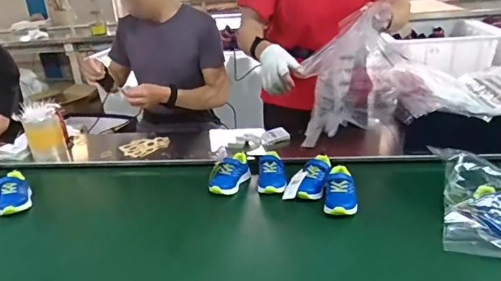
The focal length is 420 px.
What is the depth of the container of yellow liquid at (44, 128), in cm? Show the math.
Opposite edges: (36, 102), (55, 162)
Real size parallel to the image plane ≈ 20.7 cm
Apparent size = √((55 - 36)² + (162 - 102)²) = 63 px
Distance = focal length × real size / apparent size = 420 × 20.7 / 63 = 138.0 cm
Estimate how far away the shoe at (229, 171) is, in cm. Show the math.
Opposite edges: (227, 155), (227, 196)
Real size parallel to the image plane ≈ 10.8 cm
Apparent size = 196 - 155 = 41 px
Distance = focal length × real size / apparent size = 420 × 10.8 / 41 = 110.6 cm
